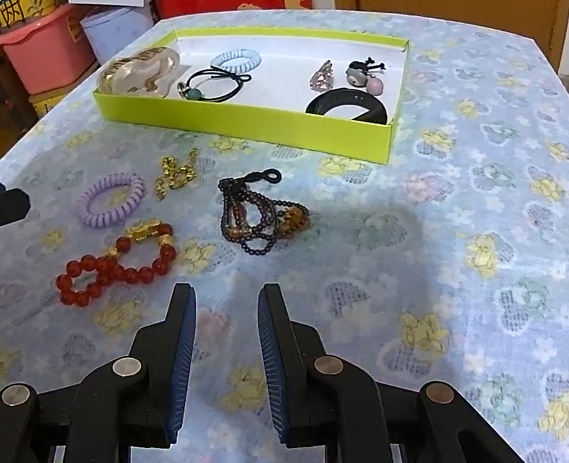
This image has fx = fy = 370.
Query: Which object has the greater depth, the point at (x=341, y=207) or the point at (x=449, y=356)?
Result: the point at (x=341, y=207)
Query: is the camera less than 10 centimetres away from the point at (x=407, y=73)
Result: no
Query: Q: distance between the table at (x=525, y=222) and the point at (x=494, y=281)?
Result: 5.5 centimetres
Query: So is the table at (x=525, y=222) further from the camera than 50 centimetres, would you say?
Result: no
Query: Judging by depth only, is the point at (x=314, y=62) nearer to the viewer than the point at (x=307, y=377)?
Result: no
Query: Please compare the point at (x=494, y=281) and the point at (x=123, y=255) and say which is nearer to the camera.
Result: the point at (x=494, y=281)
